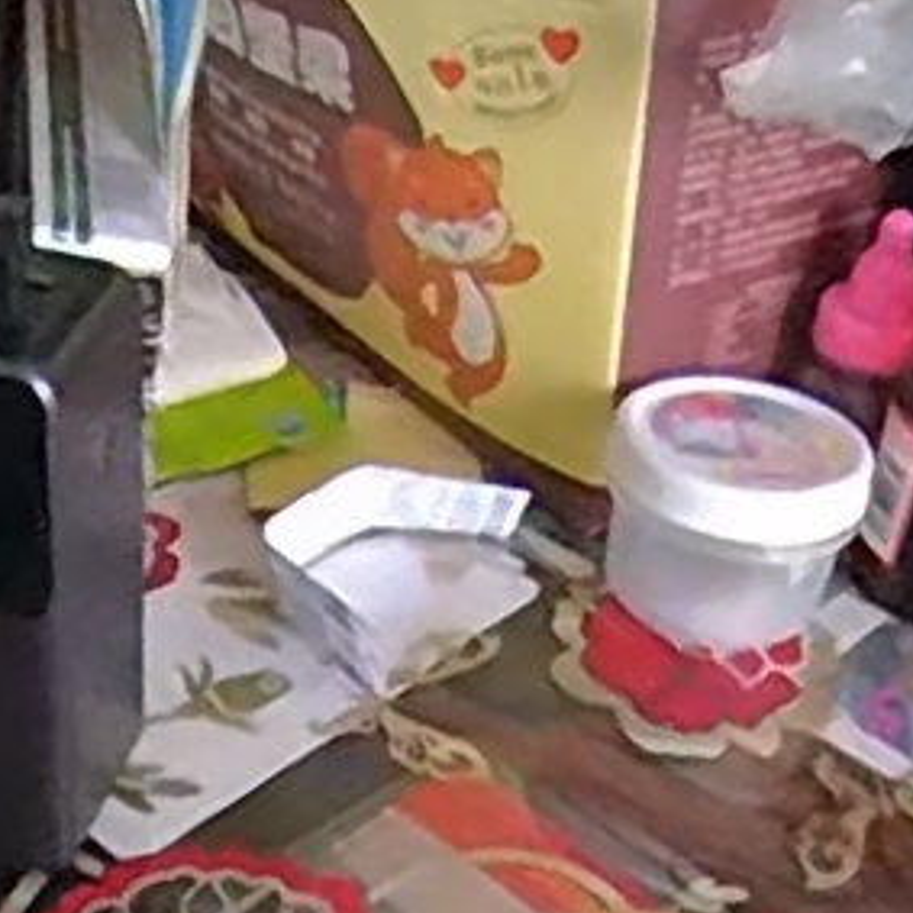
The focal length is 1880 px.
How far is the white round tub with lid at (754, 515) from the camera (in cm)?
50.1
